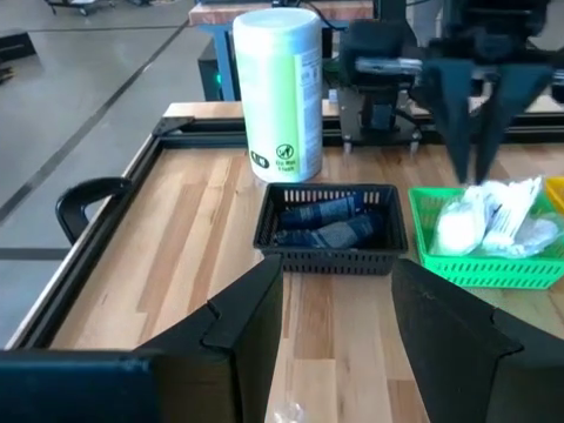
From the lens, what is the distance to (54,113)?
9.915ft

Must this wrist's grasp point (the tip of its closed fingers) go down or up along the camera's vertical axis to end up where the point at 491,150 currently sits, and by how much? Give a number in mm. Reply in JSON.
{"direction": "up", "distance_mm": 58}

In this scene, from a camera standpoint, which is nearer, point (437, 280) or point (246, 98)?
point (437, 280)

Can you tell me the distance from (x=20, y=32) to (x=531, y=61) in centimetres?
531.7

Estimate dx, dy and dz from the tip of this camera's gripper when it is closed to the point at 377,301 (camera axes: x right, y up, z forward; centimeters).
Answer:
(8.3, -7.3, 28.0)

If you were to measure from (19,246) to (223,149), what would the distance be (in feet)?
5.452

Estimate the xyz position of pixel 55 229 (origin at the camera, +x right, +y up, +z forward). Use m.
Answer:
(-1.103, -0.089, 1.916)

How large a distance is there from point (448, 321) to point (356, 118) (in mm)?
621

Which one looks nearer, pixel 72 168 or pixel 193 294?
pixel 193 294

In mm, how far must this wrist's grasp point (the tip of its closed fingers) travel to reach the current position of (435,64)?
192

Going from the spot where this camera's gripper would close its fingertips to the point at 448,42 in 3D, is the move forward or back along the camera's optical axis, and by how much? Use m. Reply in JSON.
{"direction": "forward", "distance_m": 0.136}

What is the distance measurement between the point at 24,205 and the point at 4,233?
0.728 feet

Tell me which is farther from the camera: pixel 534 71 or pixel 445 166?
pixel 445 166

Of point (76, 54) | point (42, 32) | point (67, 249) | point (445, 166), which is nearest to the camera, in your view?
point (445, 166)

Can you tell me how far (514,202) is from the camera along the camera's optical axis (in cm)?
36.8

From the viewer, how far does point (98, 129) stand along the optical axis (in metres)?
2.750

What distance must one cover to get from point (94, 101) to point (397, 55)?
11.108 ft

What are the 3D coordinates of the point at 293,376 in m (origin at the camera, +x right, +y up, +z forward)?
(0.010, -0.146, 0.334)

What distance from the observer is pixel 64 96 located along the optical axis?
3.260 m

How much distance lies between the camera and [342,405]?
31.1cm

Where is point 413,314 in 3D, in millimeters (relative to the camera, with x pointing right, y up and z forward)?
(31, -24, 88)

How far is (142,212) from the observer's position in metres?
0.534

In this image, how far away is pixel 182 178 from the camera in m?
0.593

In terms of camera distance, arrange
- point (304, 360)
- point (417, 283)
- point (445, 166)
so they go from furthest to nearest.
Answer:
point (445, 166) > point (304, 360) > point (417, 283)

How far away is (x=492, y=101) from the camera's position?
0.784 feet

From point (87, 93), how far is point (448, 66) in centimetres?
363.3

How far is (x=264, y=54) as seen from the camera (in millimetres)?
445
